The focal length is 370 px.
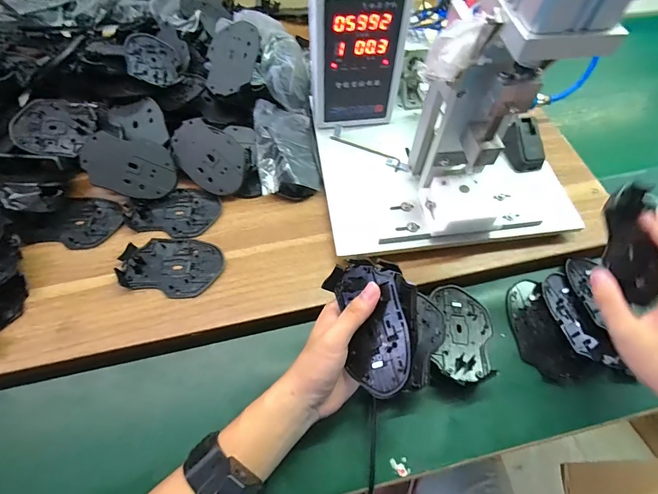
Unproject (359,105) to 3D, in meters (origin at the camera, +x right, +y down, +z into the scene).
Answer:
(0.042, -0.192, 0.505)

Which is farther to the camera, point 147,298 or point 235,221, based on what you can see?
point 235,221

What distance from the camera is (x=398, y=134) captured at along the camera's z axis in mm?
530

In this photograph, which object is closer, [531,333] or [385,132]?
[531,333]

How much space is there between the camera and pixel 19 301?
1.322 ft

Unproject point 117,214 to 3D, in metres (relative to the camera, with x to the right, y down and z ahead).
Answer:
(-0.268, -0.041, 0.471)

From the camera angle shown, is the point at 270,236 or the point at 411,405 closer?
the point at 411,405

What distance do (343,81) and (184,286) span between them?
0.318 metres

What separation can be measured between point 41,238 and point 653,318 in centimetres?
63.8

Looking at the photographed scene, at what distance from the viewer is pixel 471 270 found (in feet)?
1.470

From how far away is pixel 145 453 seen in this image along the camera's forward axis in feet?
1.286

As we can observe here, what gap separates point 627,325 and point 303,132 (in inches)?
16.47

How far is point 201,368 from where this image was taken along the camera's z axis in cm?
41.4

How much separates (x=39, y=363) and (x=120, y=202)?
20.0 cm

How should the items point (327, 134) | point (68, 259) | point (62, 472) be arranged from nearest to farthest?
point (62, 472)
point (68, 259)
point (327, 134)

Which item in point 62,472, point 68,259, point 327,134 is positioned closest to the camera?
point 62,472

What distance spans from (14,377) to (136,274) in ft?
0.492

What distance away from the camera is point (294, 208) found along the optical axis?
1.587 feet

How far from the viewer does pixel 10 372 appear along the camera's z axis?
37.1cm

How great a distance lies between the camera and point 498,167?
48.6 cm

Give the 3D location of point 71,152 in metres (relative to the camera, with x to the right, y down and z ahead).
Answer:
(-0.339, -0.125, 0.490)

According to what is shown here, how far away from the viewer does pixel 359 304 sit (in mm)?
320

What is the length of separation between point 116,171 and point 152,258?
0.125 metres
